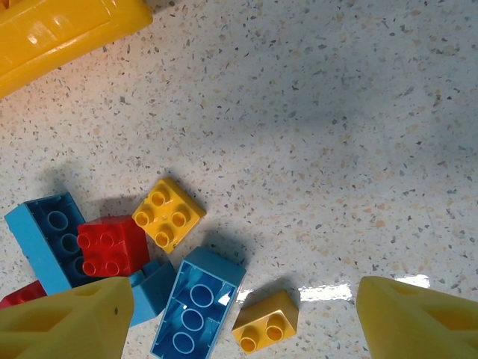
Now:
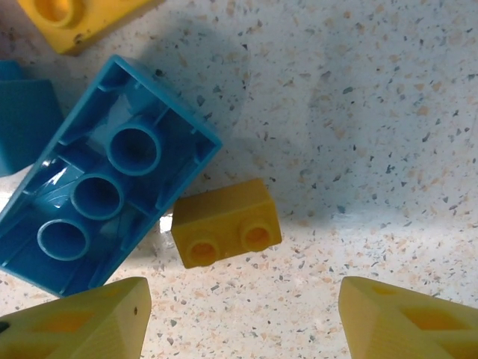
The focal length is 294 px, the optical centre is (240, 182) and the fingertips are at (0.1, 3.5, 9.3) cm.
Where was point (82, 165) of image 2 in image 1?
[185, 303]
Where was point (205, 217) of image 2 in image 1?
[247, 323]
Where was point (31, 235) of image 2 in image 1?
[171, 340]
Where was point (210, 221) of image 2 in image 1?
[249, 325]
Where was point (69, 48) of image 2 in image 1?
[172, 250]
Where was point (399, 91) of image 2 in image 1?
[354, 217]
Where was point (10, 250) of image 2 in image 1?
[164, 349]
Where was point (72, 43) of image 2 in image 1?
[172, 248]
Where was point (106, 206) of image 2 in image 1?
[198, 323]
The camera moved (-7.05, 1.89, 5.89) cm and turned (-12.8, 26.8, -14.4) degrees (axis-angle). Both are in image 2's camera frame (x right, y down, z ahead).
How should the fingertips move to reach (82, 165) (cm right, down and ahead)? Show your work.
Same point in image 1: (185, 303)
Lens distortion: small
With the camera's turn undone = (185, 303) rotated by (12.8, -26.8, 14.4) degrees = (-2, 212)
Parallax in x = -2 - 82 = -84 px
Pixels from centre = -2 - 240 = -242 px
Depth = (focal length * move right - pixels from centre * move ahead) / parallax = (294 * (-7.05) - (-242) * 5.89) / (-84) = (-2072.7 - (-1425.38)) / (-84) = -647.32 / (-84) = 7.7 cm
Right of the camera = (x - centre x) * depth / focal length = (82 - 240) * 7.7 / 294 = -4.1 cm
Down from the camera = (y - centre y) * depth / focal length = (165 - 182) * 7.7 / 294 = -0.4 cm
From the fingertips = (right, down, depth) - fingertips = (-4.1, -0.4, 7.7) - (0.1, 3.5, 9.3) = (-4.2, -3.9, -1.6) cm
If I closed now, would that point be between the fingertips? no
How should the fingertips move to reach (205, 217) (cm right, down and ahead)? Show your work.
Same point in image 1: (247, 323)
Lens distortion: small
With the camera's turn undone = (247, 323) rotated by (12.8, -26.8, 14.4) degrees = (76, 240)
Parallax in x = 76 - 205 = -129 px
Pixels from centre = 76 - 240 = -164 px
Depth = (focal length * move right - pixels from centre * move ahead) / parallax = (294 * (-7.05) - (-164) * 5.89) / (-129) = (-2072.7 - (-965.96)) / (-129) = -1106.74 / (-129) = 8.6 cm
Right of the camera = (x - centre x) * depth / focal length = (205 - 240) * 8.6 / 294 = -1.0 cm
Down from the camera = (y - centre y) * depth / focal length = (217 - 182) * 8.6 / 294 = 1.0 cm
From the fingertips = (right, down, depth) - fingertips = (-1.0, 1.0, 8.6) - (0.1, 3.5, 9.3) = (-1.1, -2.5, -0.7) cm
If I closed now, would that point be between the fingertips? no
